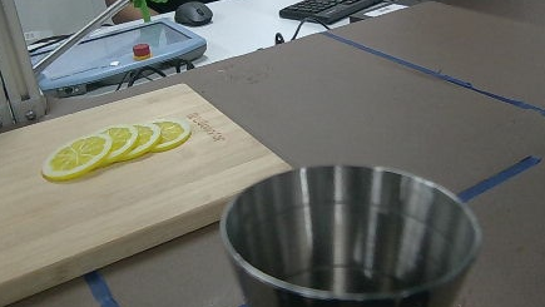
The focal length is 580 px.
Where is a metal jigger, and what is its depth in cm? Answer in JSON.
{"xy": [352, 257], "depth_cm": 13.7}
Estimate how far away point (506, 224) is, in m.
0.39
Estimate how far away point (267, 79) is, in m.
0.67
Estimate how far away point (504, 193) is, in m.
0.42
